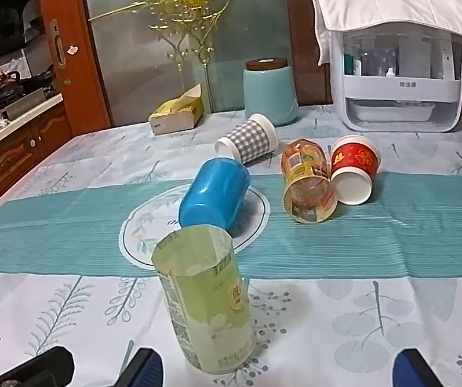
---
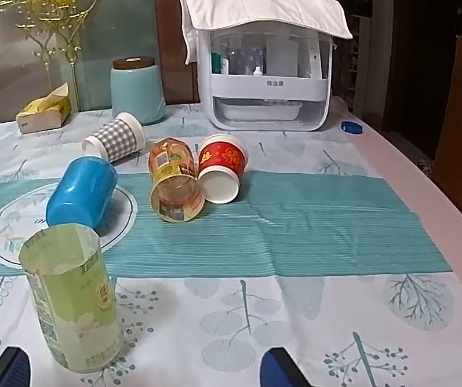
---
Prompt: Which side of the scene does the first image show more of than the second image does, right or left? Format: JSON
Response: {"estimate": "left"}

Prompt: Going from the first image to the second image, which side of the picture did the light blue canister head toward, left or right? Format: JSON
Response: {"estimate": "left"}

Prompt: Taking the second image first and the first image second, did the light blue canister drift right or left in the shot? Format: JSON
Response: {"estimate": "right"}

